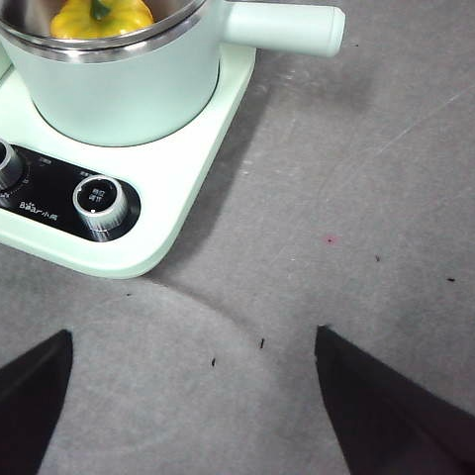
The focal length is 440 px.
Query: Report the horizontal and vertical correction that brings the gripper in line with the pumpkin @ 100,16.
Result: 6.5 centimeters to the left / 10.2 centimeters up
Query: Quick check: fingertips to the pumpkin @ 100,16, along the approach axis, how far?
Result: roughly 25.0 centimeters
